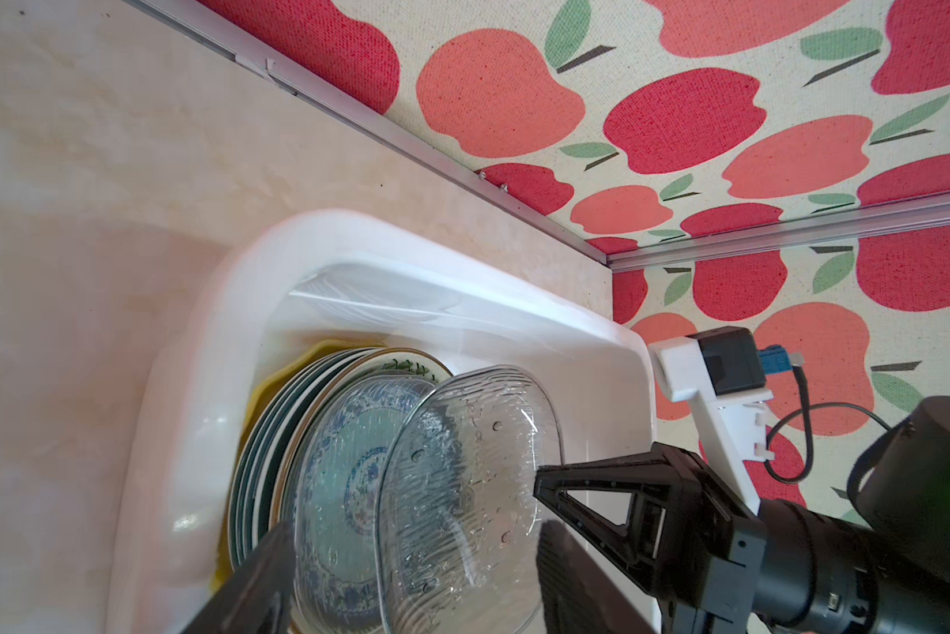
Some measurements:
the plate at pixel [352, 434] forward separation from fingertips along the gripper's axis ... 13.2 cm
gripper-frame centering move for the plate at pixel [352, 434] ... 4.5 cm left, 9.0 cm down
